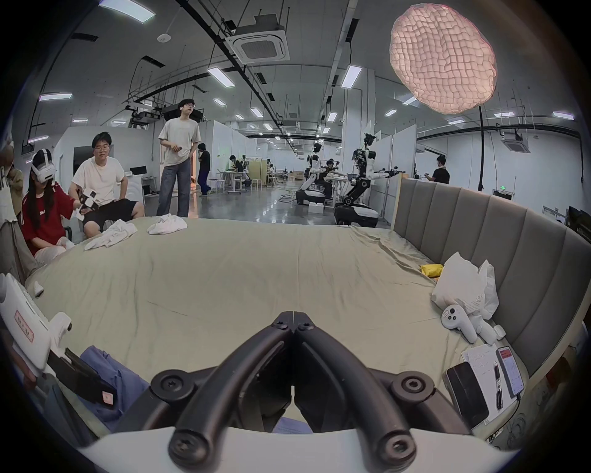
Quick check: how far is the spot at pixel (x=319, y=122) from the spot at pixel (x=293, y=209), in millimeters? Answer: 4944 millimeters
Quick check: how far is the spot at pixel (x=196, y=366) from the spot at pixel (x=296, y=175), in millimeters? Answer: 6873 millimeters
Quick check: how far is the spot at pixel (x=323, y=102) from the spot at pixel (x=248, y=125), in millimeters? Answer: 3319 millimeters
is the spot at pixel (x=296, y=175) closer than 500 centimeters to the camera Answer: No
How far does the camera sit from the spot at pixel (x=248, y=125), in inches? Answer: 255.0 inches
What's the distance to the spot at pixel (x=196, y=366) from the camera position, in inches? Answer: 8.6 inches
